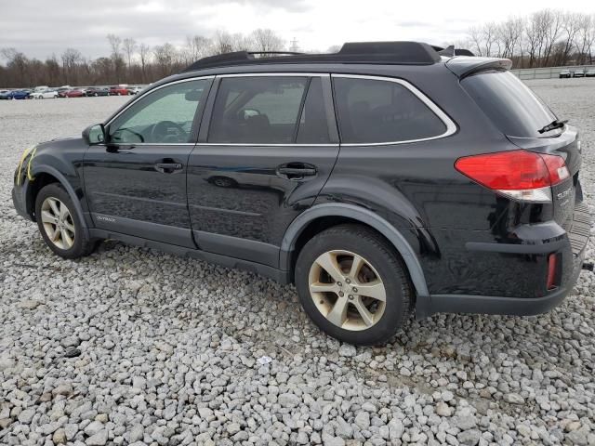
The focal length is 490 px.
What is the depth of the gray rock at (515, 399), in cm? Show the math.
Edge pixels: (503, 397), (524, 400)
Actual span ≈ 11.4 cm
Span in the image = √((524 − 503)² + (400 − 397)²) = 21 px
Depth = focal length × actual span ÷ span in the image = 490 × 11.4 ÷ 21 = 266.0 cm
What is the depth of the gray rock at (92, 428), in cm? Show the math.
Edge pixels: (85, 433), (101, 422)
Actual span ≈ 10.3 cm
Span in the image = √((101 − 85)² + (433 − 422)²) = 19 px
Depth = focal length × actual span ÷ span in the image = 490 × 10.3 ÷ 19 = 265.6 cm
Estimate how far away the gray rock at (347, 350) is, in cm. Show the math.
Edge pixels: (338, 351), (356, 351)
Actual span ≈ 11.9 cm
Span in the image = 356 − 338 = 18 px
Depth = focal length × actual span ÷ span in the image = 490 × 11.9 ÷ 18 = 323.9 cm
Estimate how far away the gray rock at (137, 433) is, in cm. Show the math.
Edge pixels: (136, 424), (136, 441)
Actual span ≈ 9.2 cm
Span in the image = 441 − 424 = 17 px
Depth = focal length × actual span ÷ span in the image = 490 × 9.2 ÷ 17 = 265.2 cm
